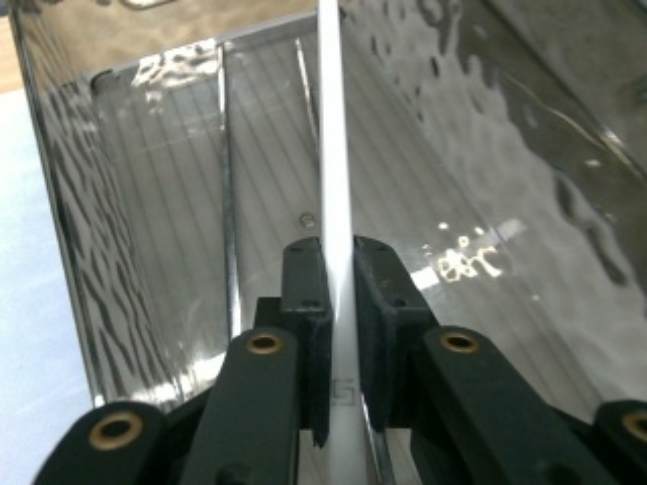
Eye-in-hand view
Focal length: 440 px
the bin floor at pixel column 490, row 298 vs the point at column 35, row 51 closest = point at column 35, row 51
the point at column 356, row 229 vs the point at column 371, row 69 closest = point at column 356, row 229
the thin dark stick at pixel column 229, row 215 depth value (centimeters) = 20
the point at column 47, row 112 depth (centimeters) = 13
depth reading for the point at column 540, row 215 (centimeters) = 17
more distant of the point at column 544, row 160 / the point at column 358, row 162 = point at column 358, row 162
